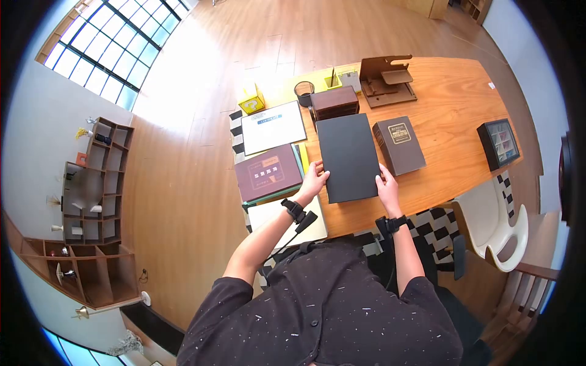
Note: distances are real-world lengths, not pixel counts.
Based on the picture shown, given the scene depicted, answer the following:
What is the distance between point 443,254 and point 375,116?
1404mm

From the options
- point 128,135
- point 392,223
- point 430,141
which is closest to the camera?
point 392,223

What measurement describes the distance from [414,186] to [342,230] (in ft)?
1.15

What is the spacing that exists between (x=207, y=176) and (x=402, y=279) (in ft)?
5.76

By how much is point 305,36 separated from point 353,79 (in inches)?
62.59

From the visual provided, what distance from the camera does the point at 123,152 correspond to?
83.96 inches

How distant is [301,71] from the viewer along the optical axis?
167.4 cm

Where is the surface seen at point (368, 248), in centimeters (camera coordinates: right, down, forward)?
(61.1, 52.5, 125.1)

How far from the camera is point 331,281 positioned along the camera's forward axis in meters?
0.29

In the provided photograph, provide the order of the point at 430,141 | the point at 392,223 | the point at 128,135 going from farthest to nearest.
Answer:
the point at 128,135 → the point at 430,141 → the point at 392,223

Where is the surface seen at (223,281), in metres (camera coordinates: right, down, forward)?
(-0.126, 0.203, 0.316)

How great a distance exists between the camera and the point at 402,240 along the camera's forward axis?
38.6 cm

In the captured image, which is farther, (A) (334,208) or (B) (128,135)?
(B) (128,135)

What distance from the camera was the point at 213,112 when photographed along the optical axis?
1830mm

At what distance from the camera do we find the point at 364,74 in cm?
69.6

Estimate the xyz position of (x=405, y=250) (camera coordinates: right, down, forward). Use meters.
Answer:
(0.292, 0.179, 0.373)

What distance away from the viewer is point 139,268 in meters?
1.66

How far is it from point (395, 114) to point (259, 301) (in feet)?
2.81

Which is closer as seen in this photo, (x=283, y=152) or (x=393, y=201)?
(x=393, y=201)

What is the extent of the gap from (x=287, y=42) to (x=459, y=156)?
2.09 metres

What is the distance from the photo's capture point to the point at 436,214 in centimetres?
120.4

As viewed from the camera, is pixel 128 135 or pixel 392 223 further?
pixel 128 135

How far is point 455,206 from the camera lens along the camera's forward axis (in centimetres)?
82.2
